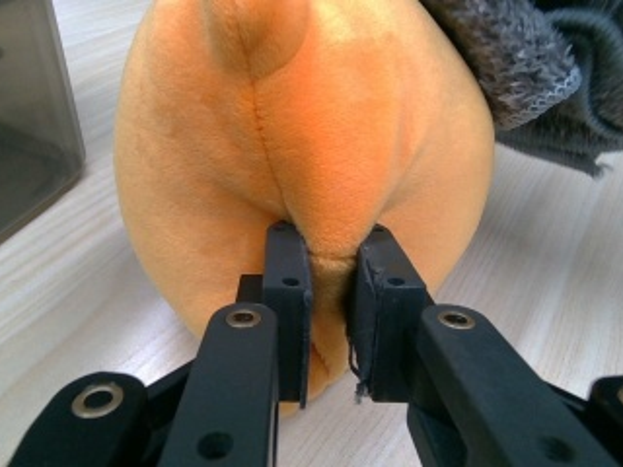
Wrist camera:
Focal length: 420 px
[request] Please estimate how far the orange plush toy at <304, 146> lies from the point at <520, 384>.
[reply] Approximately 5.4 centimeters.
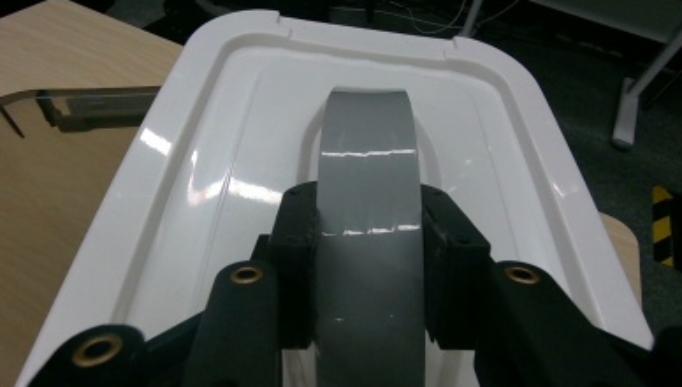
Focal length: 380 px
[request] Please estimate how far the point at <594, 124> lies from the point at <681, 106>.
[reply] Approximately 49.9 centimeters.
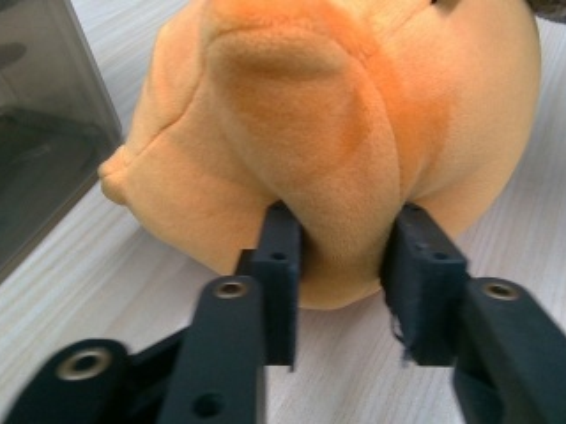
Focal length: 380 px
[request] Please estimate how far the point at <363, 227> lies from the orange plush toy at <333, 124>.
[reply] Approximately 2.4 centimeters.
